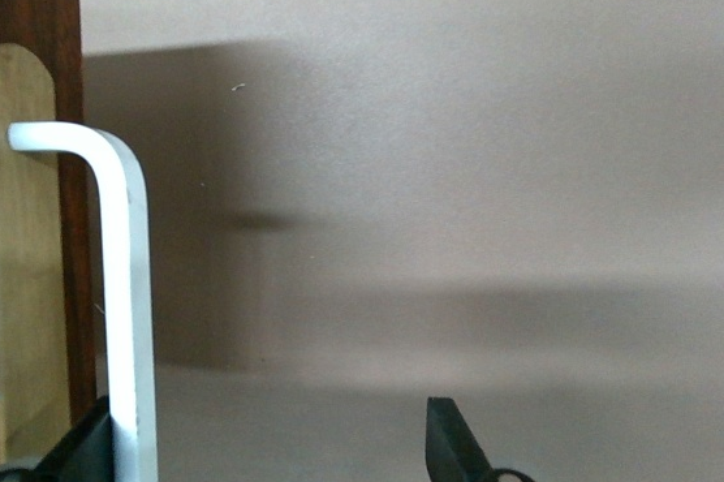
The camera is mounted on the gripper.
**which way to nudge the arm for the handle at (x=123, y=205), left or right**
Left.

